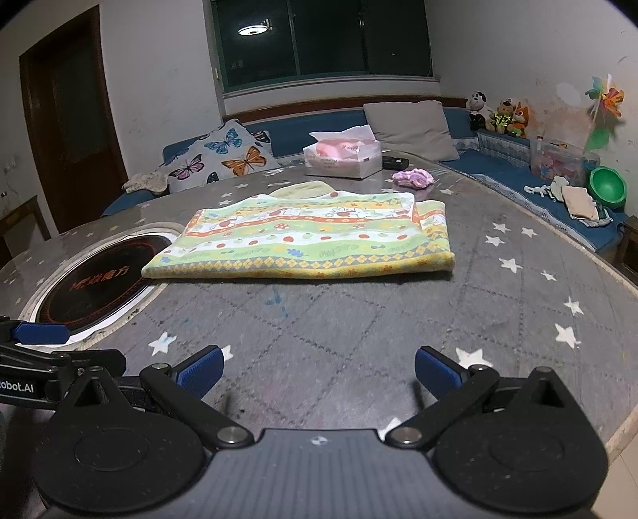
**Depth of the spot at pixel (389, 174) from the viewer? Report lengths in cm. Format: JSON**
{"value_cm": 49.6}

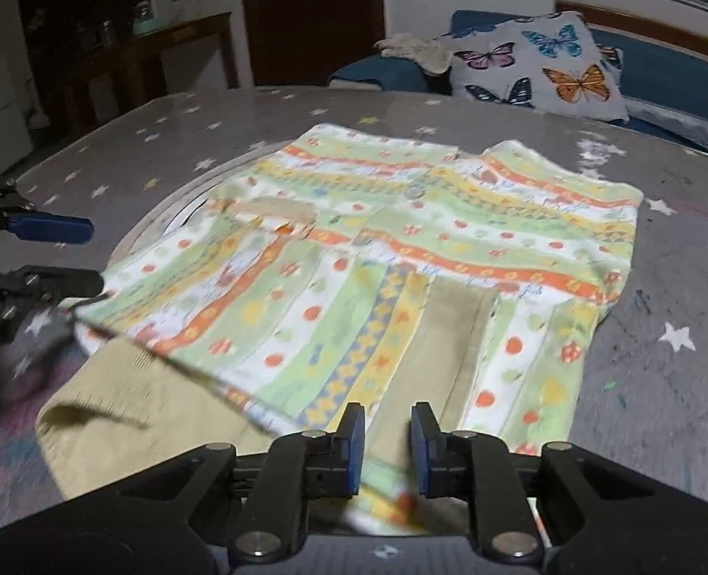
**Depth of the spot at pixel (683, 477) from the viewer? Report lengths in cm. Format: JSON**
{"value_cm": 13.5}

